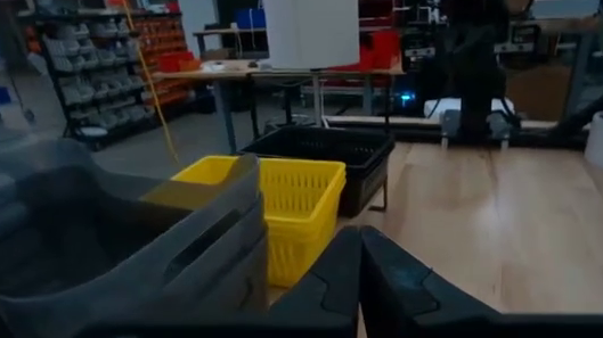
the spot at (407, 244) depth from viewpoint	41.1 cm
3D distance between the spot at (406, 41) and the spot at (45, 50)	419.1 cm
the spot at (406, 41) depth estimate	53.9 cm
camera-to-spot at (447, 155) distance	64.9 cm
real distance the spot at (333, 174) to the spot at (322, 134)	13.6 cm
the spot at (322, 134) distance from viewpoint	47.1 cm
